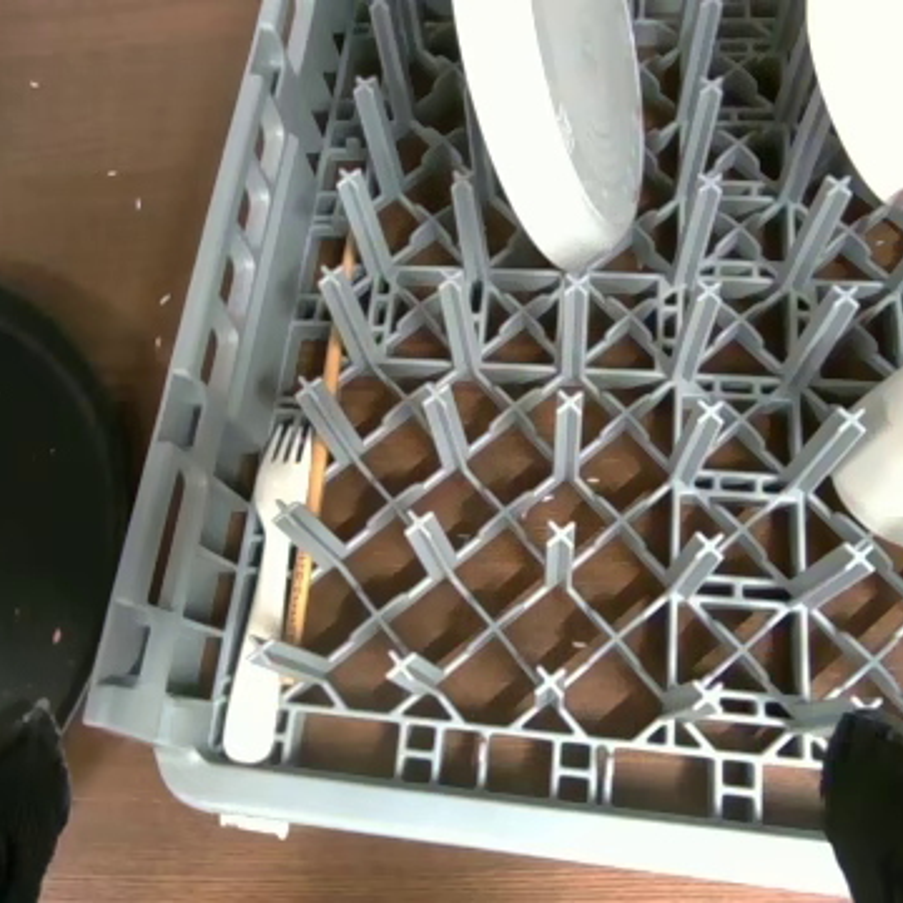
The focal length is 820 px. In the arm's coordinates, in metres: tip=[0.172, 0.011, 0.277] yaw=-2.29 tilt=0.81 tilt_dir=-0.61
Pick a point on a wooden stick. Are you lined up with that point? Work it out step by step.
Wooden stick: pixel (334, 347)
Going straight down, the gripper lands at: (520, 763)
Offset right in the image ≈ -0.090 m
Offset up in the image ≈ 0.199 m
Image right, in the arm's axes = (cos(yaw), sin(yaw)) = (cos(-2.29), sin(-2.29)) = (-0.659, -0.752)
Image up, in the arm's axes = (-sin(yaw), cos(yaw)) = (0.752, -0.659)
Move = offset right × image right + offset up × image up = -0.090 × (-0.659, -0.752) + 0.199 × (0.752, -0.659) = (0.209, -0.063) m
Goal = tip + move = (0.172, 0.011) + (0.209, -0.063) = (0.381, -0.052) m
Length of the move = √(0.209² + (-0.063)²) = 0.218 m
Lined up (within 0.02 m)? 0.218 ≥ 0.02, so no
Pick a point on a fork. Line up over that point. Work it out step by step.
Fork: pixel (284, 467)
Going straight down, the gripper lands at: (520, 763)
Offset right in the image ≈ -0.110 m
Offset up in the image ≈ 0.133 m
Image right, in the arm's axes = (cos(yaw), sin(yaw)) = (cos(-2.29), sin(-2.29)) = (-0.659, -0.752)
Image up, in the arm's axes = (-sin(yaw), cos(yaw)) = (0.752, -0.659)
Move = offset right × image right + offset up × image up = -0.110 × (-0.659, -0.752) + 0.133 × (0.752, -0.659) = (0.173, -0.005) m
Goal = tip + move = (0.172, 0.011) + (0.173, -0.005) = (0.345, 0.006) m
Length of the move = √(0.173² + (-0.005)²) = 0.173 m
Lined up to begin with (within 0.02 m)? 0.173 ≥ 0.02, so no
